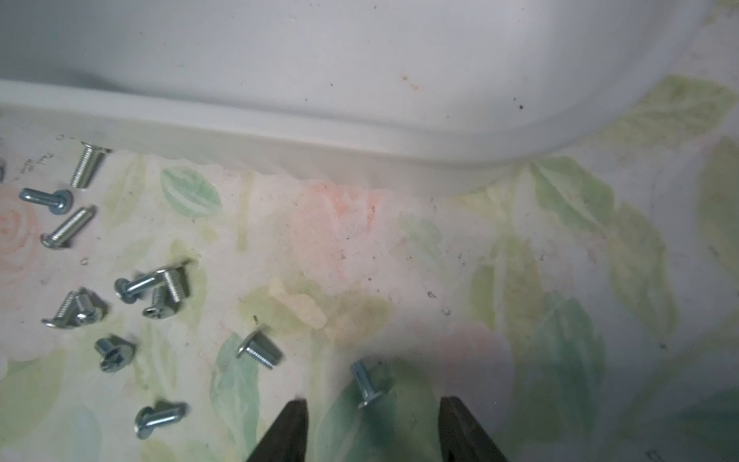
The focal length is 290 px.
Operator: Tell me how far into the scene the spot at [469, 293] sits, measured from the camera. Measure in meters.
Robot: About 0.12 meters.
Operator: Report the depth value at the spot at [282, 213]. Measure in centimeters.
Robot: I'd say 13 centimeters.
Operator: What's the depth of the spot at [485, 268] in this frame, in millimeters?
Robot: The spot at [485, 268] sits about 118 millimeters away.
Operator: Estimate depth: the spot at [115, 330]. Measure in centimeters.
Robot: The depth is 13 centimeters.
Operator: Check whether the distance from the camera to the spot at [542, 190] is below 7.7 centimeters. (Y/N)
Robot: N
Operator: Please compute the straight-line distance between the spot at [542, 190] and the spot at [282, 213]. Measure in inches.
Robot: Close to 4 inches.
